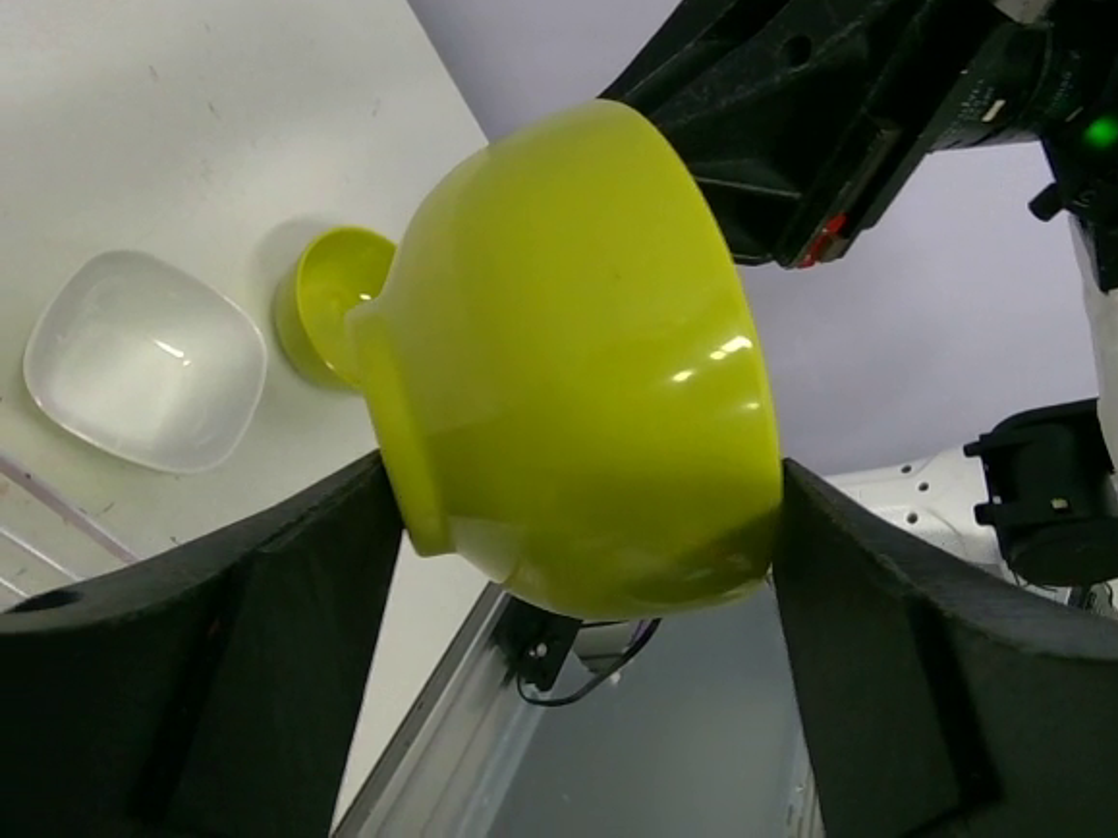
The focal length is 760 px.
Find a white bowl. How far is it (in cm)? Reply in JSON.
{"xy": [143, 360], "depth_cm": 39.2}
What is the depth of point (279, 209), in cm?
49.7
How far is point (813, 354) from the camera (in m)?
0.784
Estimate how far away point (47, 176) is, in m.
0.382
